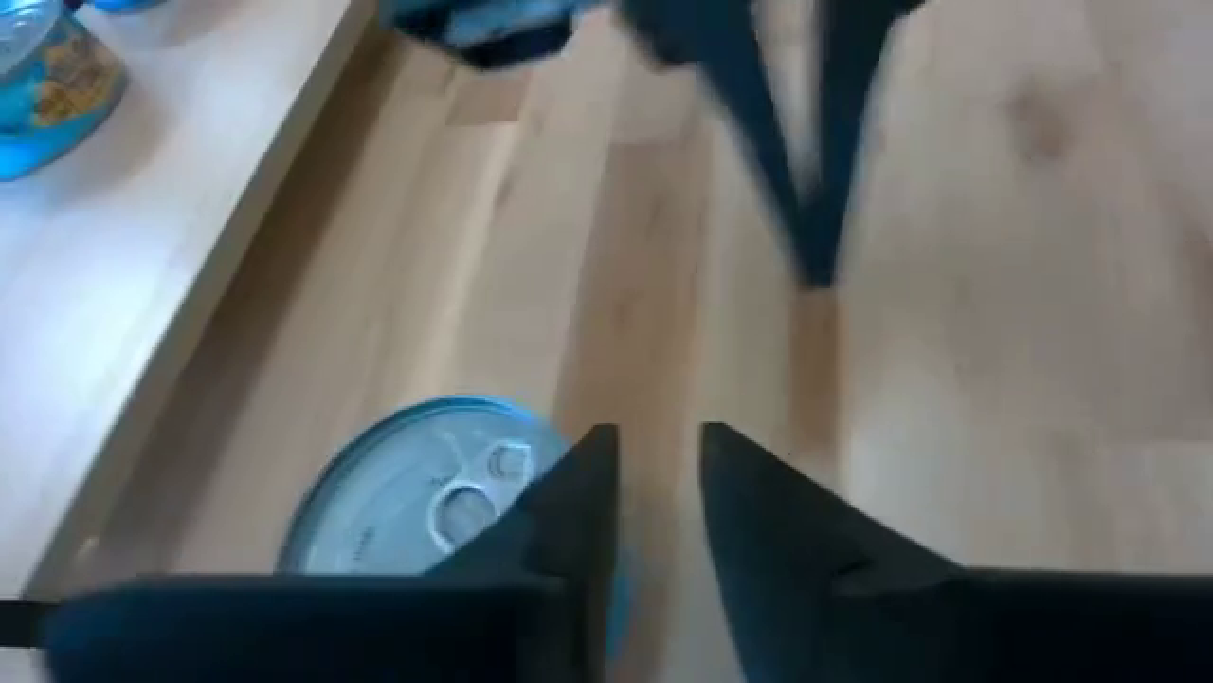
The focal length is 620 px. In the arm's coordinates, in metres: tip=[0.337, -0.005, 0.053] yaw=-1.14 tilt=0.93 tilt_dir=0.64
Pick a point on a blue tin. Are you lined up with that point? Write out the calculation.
Blue tin: pixel (427, 498)
Where the gripper would land if it went straight down: (715, 545)
Gap right in the image ≈ -0.069 m
Gap up in the image ≈ 0.008 m
Image right, in the arm's axes = (cos(yaw), sin(yaw)) = (cos(-1.14), sin(-1.14)) = (0.418, -0.909)
Image up, in the arm's axes = (-sin(yaw), cos(yaw)) = (0.909, 0.418)
Move = gap right * image right + gap up * image up = -0.069 * (0.418, -0.909) + 0.008 * (0.909, 0.418) = (-0.022, 0.066) m
New position = tip + move = (0.337, -0.005) + (-0.022, 0.066) = (0.315, 0.061) m
Distance to move = sqrt((-0.022)^2 + 0.066^2) = 0.070 m
Lined up (within 0.02 m)? 0.070 >= 0.02, so no
